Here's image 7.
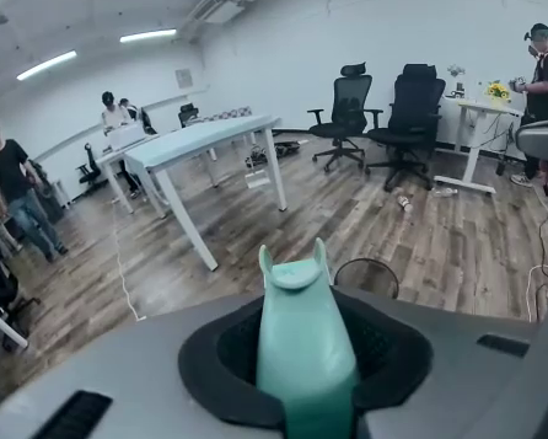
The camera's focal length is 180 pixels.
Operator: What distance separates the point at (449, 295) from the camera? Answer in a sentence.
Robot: In camera coordinates, the point at (449, 295) has a depth of 0.65 meters.
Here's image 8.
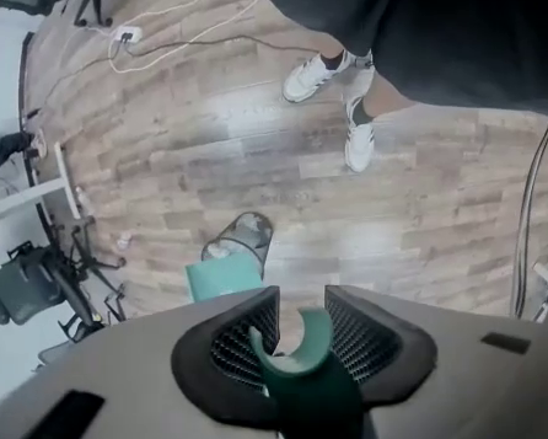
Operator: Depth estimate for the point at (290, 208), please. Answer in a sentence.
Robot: From the lens, the point at (290, 208) is about 0.80 meters away.
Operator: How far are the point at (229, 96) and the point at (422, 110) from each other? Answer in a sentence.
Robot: distance from the point at (229, 96) to the point at (422, 110) is roughly 0.79 meters
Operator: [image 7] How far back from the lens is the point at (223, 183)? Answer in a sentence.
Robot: The range from the camera to the point at (223, 183) is 2.20 meters.
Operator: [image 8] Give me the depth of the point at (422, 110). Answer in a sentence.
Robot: The depth of the point at (422, 110) is 0.51 meters.
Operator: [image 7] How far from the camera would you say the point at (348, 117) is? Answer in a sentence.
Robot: The point at (348, 117) appears at a camera distance of 1.82 meters.
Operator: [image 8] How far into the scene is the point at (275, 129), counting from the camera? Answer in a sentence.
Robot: The point at (275, 129) has a depth from the camera of 0.67 meters.
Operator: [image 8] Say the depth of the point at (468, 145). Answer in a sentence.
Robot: Along the camera's viewing axis, the point at (468, 145) is 0.51 meters out.
